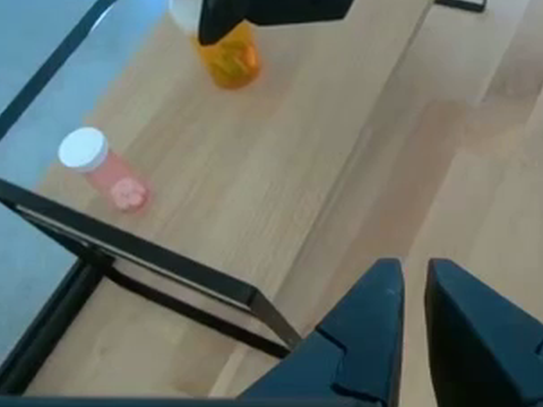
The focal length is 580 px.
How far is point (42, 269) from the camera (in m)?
1.44
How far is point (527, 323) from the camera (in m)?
0.08
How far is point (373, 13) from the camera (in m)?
0.43
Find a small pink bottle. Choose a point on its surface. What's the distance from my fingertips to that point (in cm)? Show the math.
Where the fingertips would meet: at (409, 295), depth ≈ 11.0 cm
Small pink bottle: at (86, 155), depth ≈ 32.4 cm
Forward = object depth - fingertip depth = 32.4 - 11.0 = 21.4 cm
Right of the fingertips ≈ -16.1 cm
Down from the fingertips ≈ -4.1 cm
Total distance = sqrt(forward^2 + right^2 + down^2) = sqrt(21.4^2 + (-16.1)^2 + (-4.1)^2) = 27.1 cm
